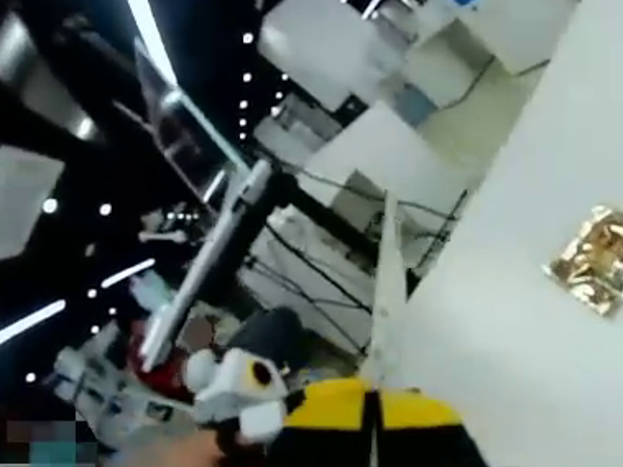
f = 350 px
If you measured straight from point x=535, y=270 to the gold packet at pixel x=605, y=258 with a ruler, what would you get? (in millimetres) 55 millimetres
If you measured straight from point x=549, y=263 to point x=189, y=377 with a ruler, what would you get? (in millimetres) 293 millimetres
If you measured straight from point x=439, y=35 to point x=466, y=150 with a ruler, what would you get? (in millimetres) 1455 millimetres
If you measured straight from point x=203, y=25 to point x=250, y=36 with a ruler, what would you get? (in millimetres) 1167 millimetres
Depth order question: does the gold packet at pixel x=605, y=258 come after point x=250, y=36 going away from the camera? no
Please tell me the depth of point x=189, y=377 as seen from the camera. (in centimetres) 26.7 centimetres
